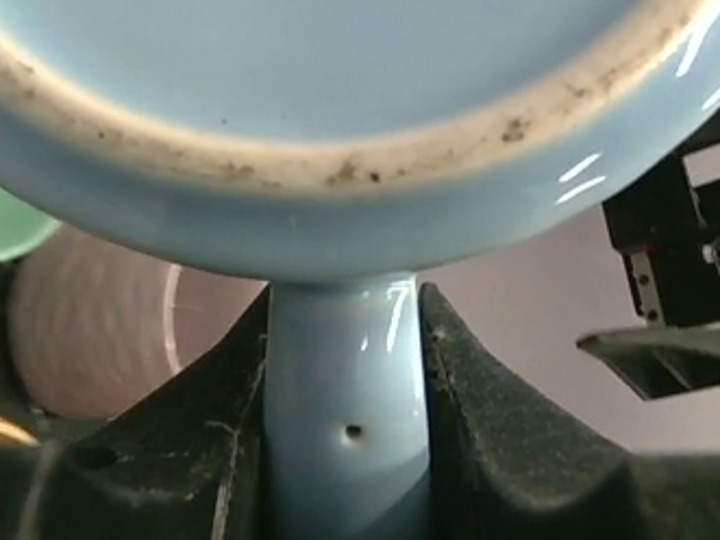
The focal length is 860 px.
Distance of the spot at pixel (327, 388) from the lens? Use inches. No need to be exact. Tell me briefly. -> About 3 in from the camera.
If you stretched a string from the spot at pixel (238, 218) straight to the spot at pixel (327, 388), how long would it be? Use inches. No need to be exact. Answer in a sentence. -> It's about 1 in.
Is the separation between the spot at pixel (336, 277) and the camera under 4 in? -> yes
Tell me how much more distant the spot at pixel (79, 273) is than the spot at pixel (238, 218). Use inches. No need to be exact. Tell me briefly. -> By about 12 in.
Are the camera and the spot at pixel (201, 436) less than 7 in apart? -> yes
Camera distance of the spot at pixel (29, 149)? Use inches. No need to be exact. Answer in a sentence. -> That's 3 in.
For this image, determine the depth of the spot at pixel (383, 44). Use inches. No need to be exact. Tell me briefly. -> Estimated at 3 in.
